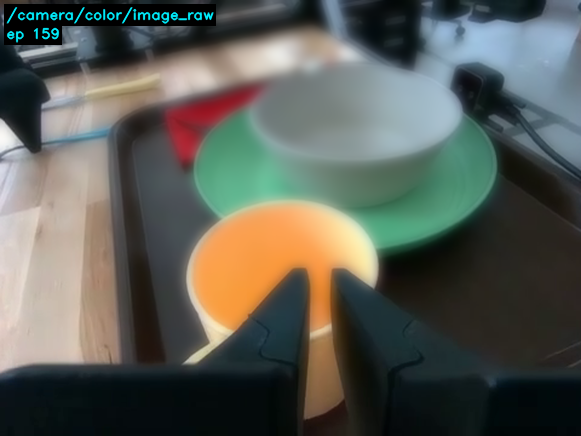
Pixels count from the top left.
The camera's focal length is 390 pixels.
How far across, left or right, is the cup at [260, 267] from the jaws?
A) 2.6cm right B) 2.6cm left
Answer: B) 2.6cm left
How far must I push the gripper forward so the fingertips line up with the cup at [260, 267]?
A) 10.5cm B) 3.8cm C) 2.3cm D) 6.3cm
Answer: A) 10.5cm
